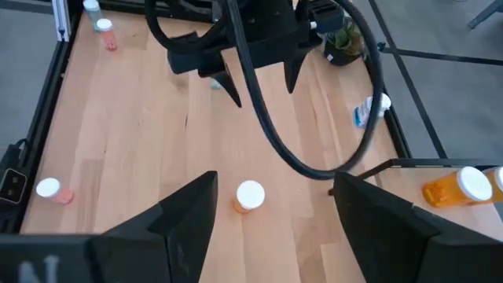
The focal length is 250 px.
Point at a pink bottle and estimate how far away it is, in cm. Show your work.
Position in the image: (104, 23)
Opposite edges: (102, 19), (114, 50)
Size in pixels = √((114 − 102)² + (50 − 19)²) = 33 px
Physical size ≈ 6.4 cm
Depth = focal length × physical size / size in pixels = 250 × 6.4 / 33 = 48.5 cm
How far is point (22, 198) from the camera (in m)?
0.378
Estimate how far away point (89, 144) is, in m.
0.447
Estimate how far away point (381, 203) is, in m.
0.074
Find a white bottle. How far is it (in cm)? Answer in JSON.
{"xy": [362, 110], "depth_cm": 57.9}
